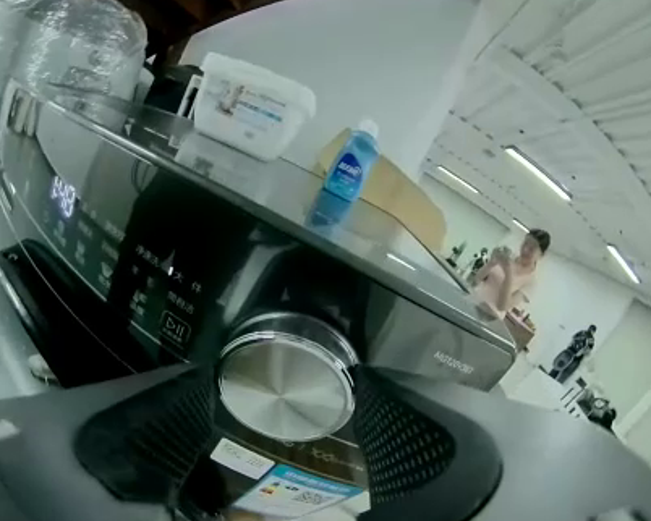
range pixel column 379, row 437 to pixel column 358, row 55 (millimetres): 1722
pixel column 289, row 235 to pixel column 442, row 219 straight line (millimetres): 982
camera-to-pixel column 442, row 219 distance (millimetres): 939
pixel column 308, row 91 camera distance (millimetres): 262
